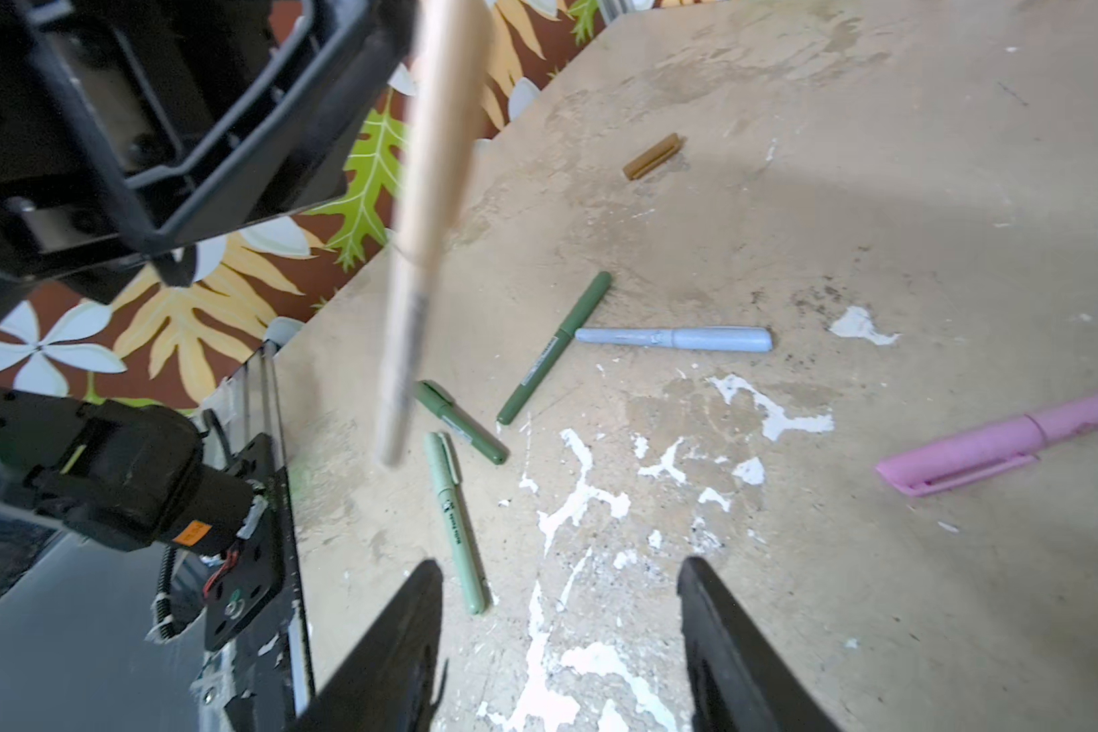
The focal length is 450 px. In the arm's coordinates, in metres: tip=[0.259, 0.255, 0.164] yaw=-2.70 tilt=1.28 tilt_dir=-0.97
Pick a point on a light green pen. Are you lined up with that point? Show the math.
Light green pen: at (439, 451)
Where the gripper would land if it went straight down: (721, 689)
Gap right in the picture: about -0.171 m
Gap up in the picture: about 0.148 m
Picture right, in the arm's axes = (cos(yaw), sin(yaw)) = (cos(-2.70), sin(-2.70)) = (-0.904, -0.427)
Picture up, in the arm's axes = (-sin(yaw), cos(yaw)) = (0.427, -0.904)
Move = gap right * picture right + gap up * picture up = -0.171 * (-0.904, -0.427) + 0.148 * (0.427, -0.904) = (0.218, -0.061) m
Target = tip + move = (0.259, 0.255) + (0.218, -0.061) = (0.477, 0.194) m
Length of the move = sqrt(0.218^2 + (-0.061)^2) = 0.226 m
Lined up (within 0.02 m)? 0.226 >= 0.02, so no
